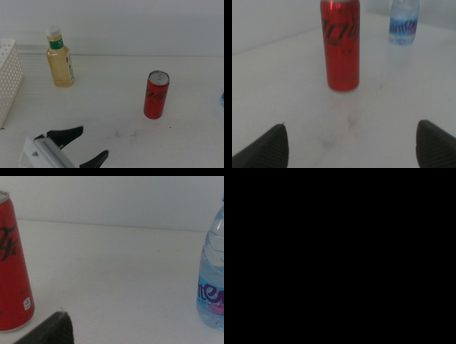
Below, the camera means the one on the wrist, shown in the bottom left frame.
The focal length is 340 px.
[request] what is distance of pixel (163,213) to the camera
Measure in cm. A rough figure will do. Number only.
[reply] 64
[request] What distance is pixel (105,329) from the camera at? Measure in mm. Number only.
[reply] 392
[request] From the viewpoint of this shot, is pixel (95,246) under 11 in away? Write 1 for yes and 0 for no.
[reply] 0
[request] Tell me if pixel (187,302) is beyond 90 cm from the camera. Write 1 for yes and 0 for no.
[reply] 0
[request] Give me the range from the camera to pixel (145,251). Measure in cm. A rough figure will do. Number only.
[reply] 57
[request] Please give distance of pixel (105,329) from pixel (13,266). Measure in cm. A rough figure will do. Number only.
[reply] 12
